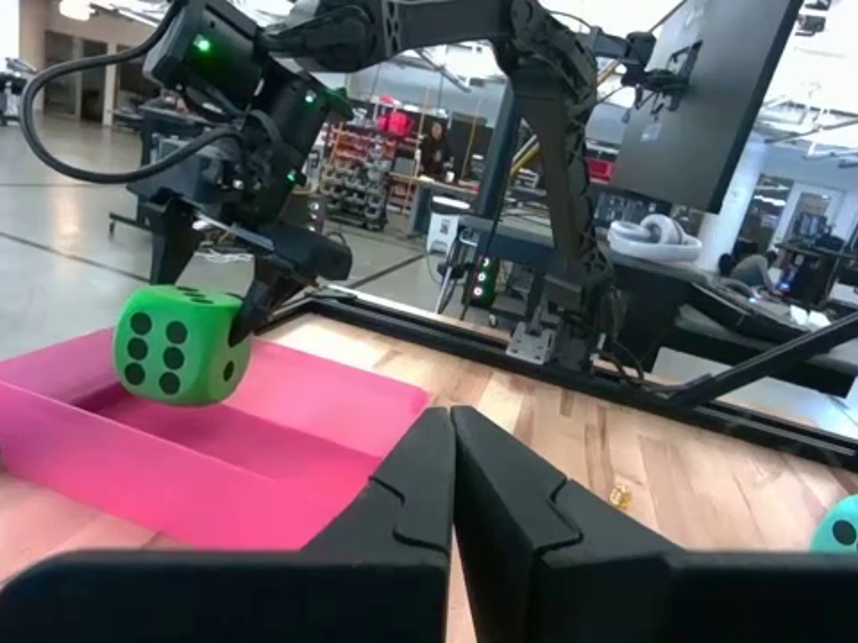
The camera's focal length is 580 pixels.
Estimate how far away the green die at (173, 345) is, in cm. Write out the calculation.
Physical size ~ 9.5 cm
Edge pixels: (115, 345), (249, 345)
Apparent size = 249 - 115 = 134 px
Distance from the camera = focal length * physical size / apparent size = 580 * 9.5 / 134 = 41.1 cm
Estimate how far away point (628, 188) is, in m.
1.008
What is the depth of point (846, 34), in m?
4.020
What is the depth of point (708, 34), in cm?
86.1
